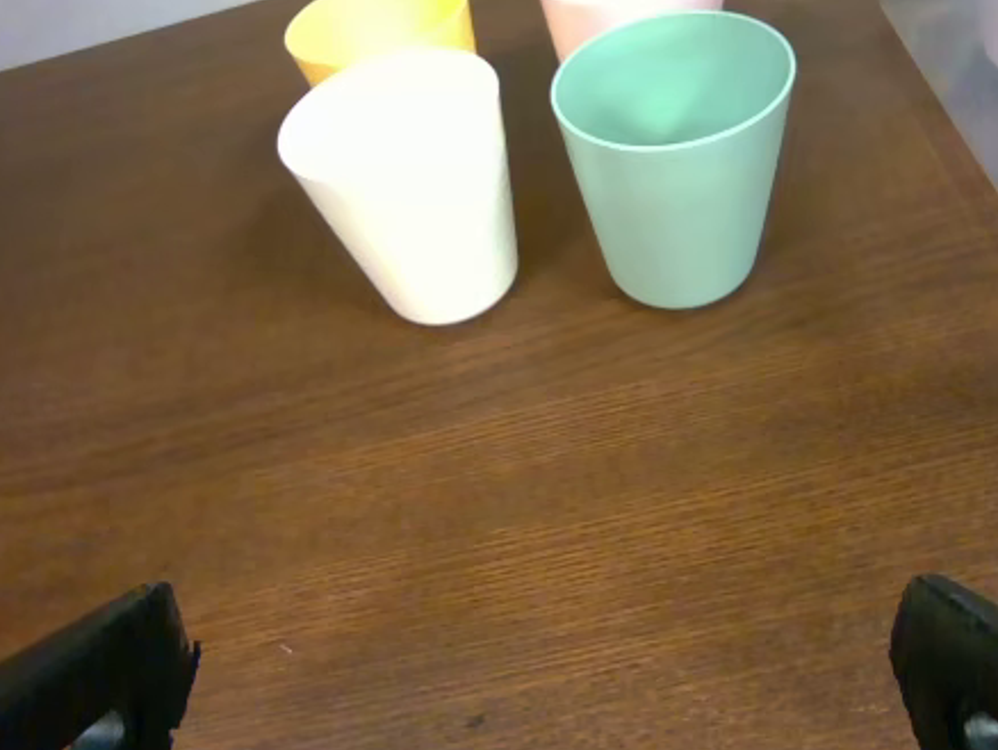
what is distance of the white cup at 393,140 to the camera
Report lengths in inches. 11.1 in.
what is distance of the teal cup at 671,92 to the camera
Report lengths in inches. 10.7 in.
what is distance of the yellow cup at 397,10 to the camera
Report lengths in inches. 12.9 in.
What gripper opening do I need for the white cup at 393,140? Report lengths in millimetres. I'd estimate 67 mm.
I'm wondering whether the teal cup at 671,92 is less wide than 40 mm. No
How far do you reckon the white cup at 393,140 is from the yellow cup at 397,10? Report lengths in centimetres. My estimate is 8.5 cm.
